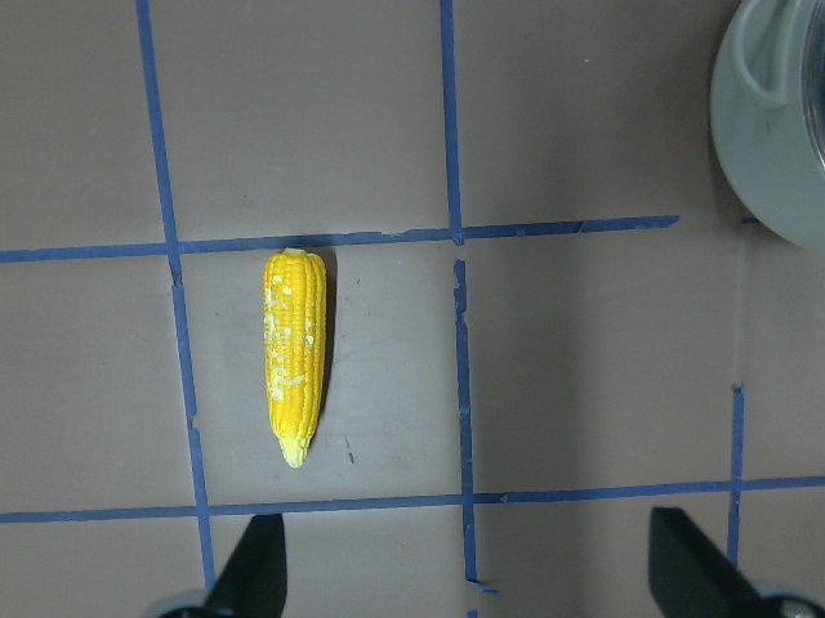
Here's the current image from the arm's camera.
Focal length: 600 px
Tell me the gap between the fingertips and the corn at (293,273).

around 32.8 centimeters

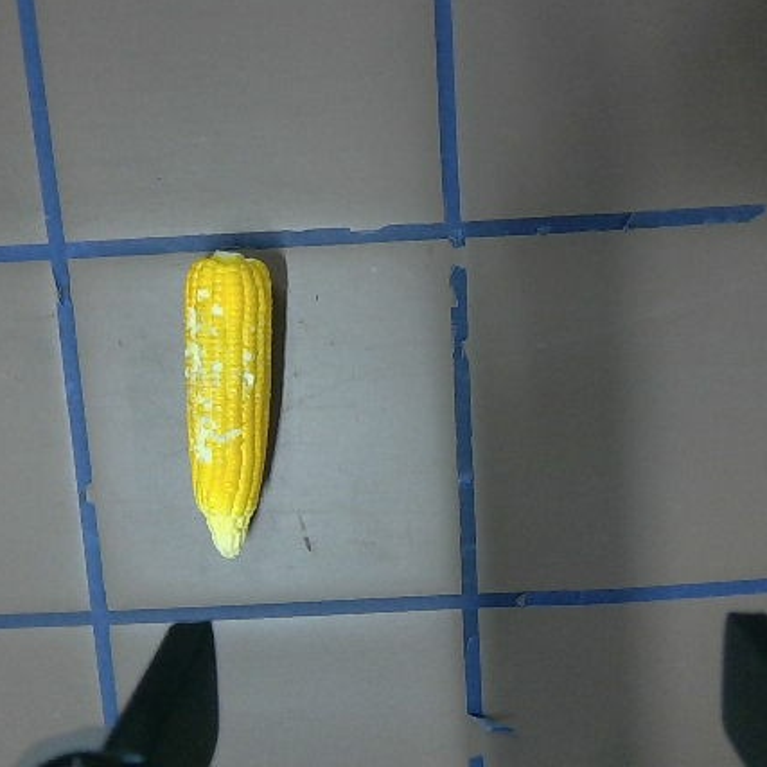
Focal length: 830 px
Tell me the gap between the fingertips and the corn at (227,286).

around 32.7 centimeters

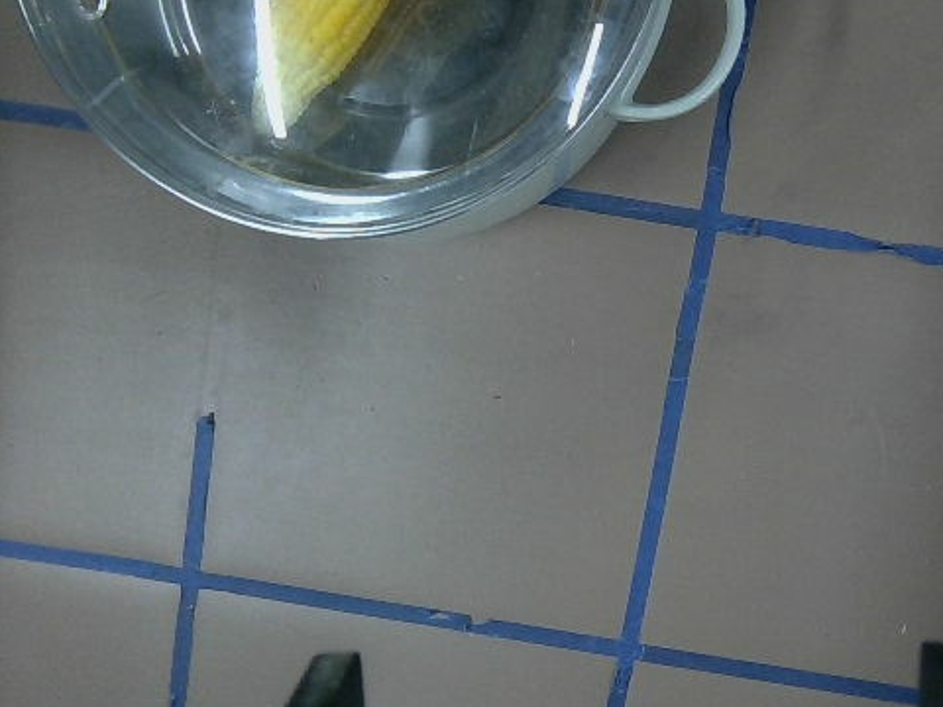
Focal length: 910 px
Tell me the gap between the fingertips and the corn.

around 30.8 centimeters

